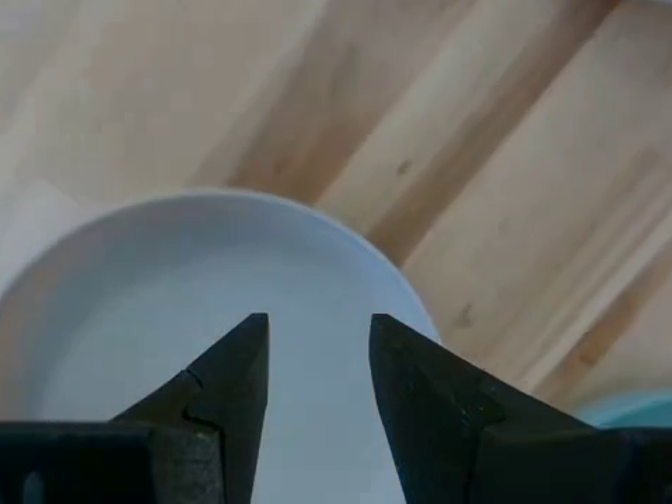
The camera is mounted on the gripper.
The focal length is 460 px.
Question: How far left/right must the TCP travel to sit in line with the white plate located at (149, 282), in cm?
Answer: 6.4 cm left.

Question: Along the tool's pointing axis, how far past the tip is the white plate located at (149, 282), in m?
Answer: 0.069 m.

